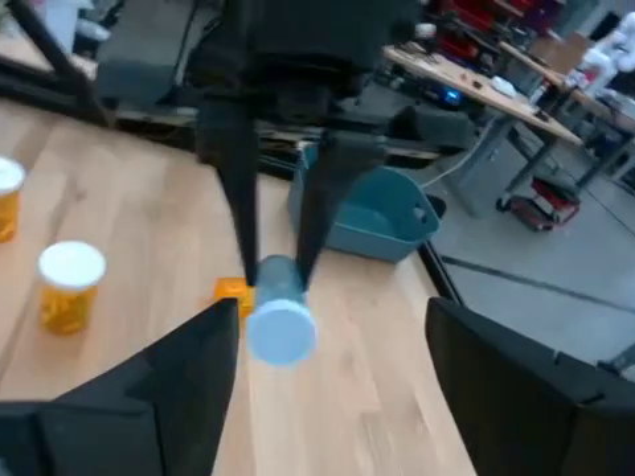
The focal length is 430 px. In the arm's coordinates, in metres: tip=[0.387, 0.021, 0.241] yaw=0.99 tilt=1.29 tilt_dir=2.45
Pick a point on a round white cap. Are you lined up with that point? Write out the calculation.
Round white cap: pixel (72, 262)
Going straight down, the gripper lands: below the picture
Offset right in the picture ≈ -0.112 m
Offset up in the picture ≈ 0.162 m
Picture right, in the arm's axes = (cos(yaw), sin(yaw)) = (cos(0.99), sin(0.99)) = (0.549, 0.836)
Picture up, in the arm's axes = (-sin(yaw), cos(yaw)) = (-0.836, 0.549)
Move = offset right × picture right + offset up × picture up = -0.112 × (0.549, 0.836) + 0.162 × (-0.836, 0.549) = (-0.197, -0.005) m
Target = tip + move = (0.387, 0.021) + (-0.197, -0.005) = (0.190, 0.016) m
Distance to move = √((-0.197)² + (-0.005)²) = 0.197 m
Lined up (within 0.02 m)? 0.197 ≥ 0.02, so no
